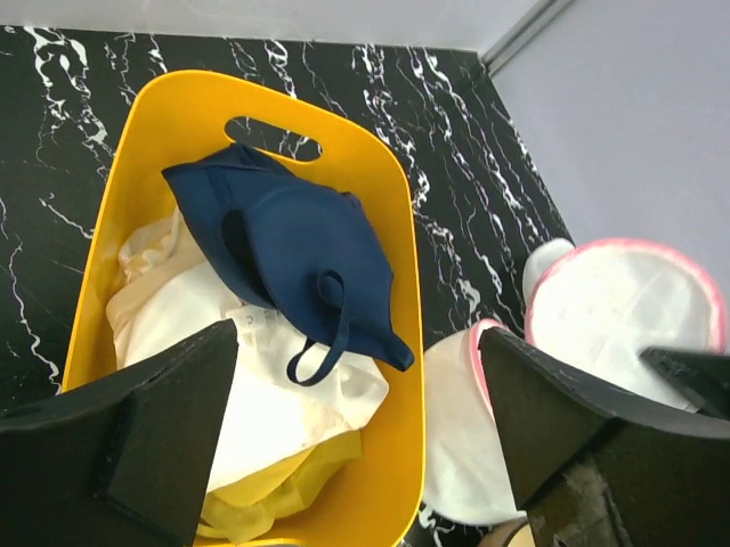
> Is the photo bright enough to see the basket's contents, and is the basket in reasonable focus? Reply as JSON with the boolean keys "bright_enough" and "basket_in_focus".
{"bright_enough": true, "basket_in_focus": true}
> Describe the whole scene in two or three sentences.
A yellow basket with a handle slot sits on a black marble-patterned surface, holding a navy bra-like garment on top of pale and yellow fabric. To its right are white mesh-like items with pink rims. Dark gripper fingers reach in from the lower corners of the view.
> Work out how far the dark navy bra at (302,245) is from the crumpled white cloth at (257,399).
About 10.5cm, straight-line.
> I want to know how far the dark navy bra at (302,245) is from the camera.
It's roughly 28.1cm from the lens.
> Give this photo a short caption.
Yellow basket of clothing on black marble
